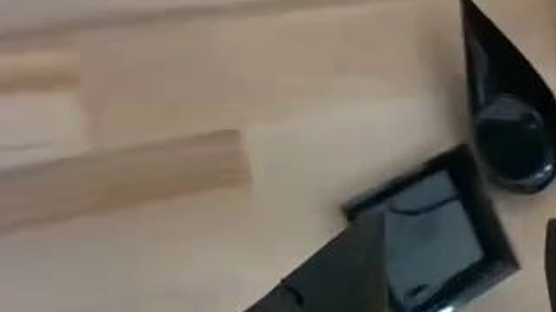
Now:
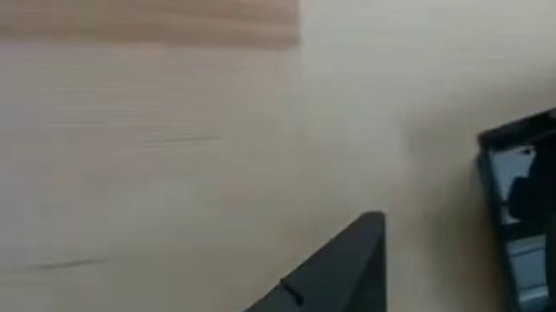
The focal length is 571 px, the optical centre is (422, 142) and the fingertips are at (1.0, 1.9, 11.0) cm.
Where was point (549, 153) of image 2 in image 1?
[402, 201]
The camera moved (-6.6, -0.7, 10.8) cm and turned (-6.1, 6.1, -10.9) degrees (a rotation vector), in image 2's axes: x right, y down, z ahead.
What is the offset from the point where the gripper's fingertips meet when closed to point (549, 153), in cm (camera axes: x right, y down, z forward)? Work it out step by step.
Same point in image 1: (402, 201)
Lens distortion: small
Corrected for the turn = (402, 201) rotated by (6.1, -6.1, 10.9) degrees = (336, 130)
Disparity in x = 336 - 549 = -213 px
Pixels from centre = 336 - 422 = -86 px
Depth = (focal length * move right - pixels from centre * move ahead) / disparity = (571 * (-6.6) - (-86) * 10.8) / (-213) = (-3768.6 - (-928.8)) / (-213) = -2839.8 / (-213) = 13.3 cm
Right of the camera = (x - centre x) * depth / focal length = (549 - 422) * 13.3 / 571 = 3.0 cm
Down from the camera = (y - centre y) * depth / focal length = (153 - 142) * 13.3 / 571 = 0.3 cm
From the fingertips = (right, down, depth) - fingertips = (3.0, 0.3, 13.3) - (1.0, 1.9, 11.0) = (2.0, -1.6, 2.3) cm
Between the fingers? no
